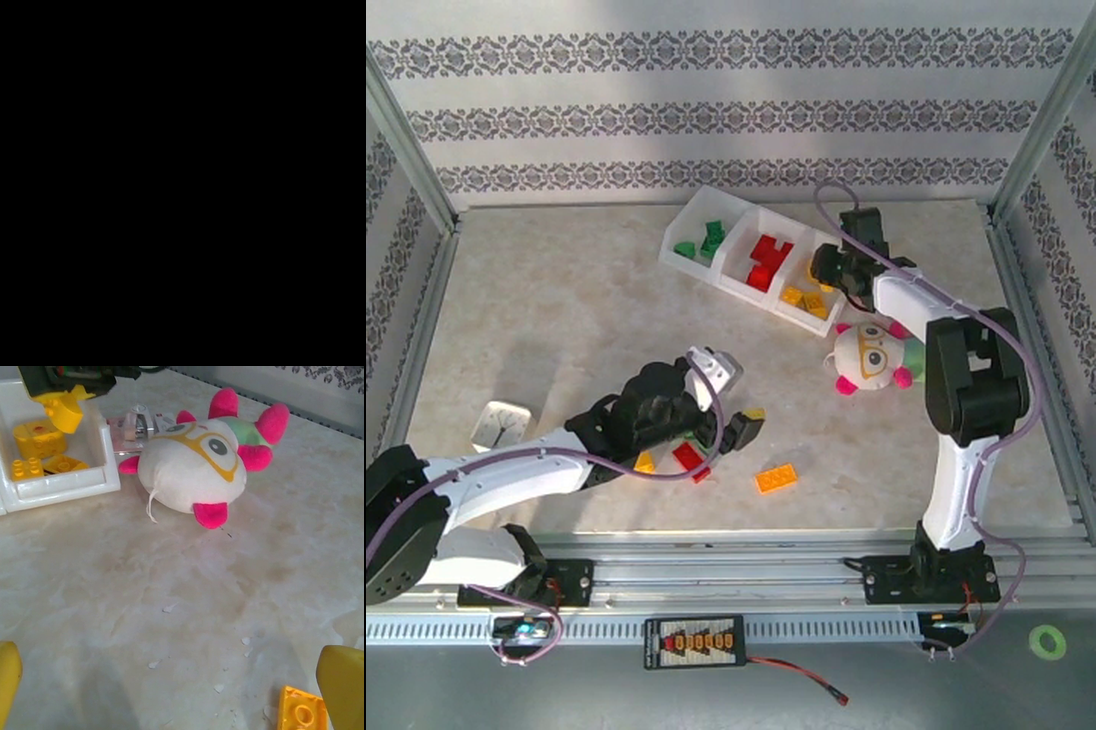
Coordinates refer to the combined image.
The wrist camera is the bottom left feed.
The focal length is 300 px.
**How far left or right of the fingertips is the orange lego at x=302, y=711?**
right: 9.7 centimetres

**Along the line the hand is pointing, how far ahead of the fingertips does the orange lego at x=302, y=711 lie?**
7.2 centimetres

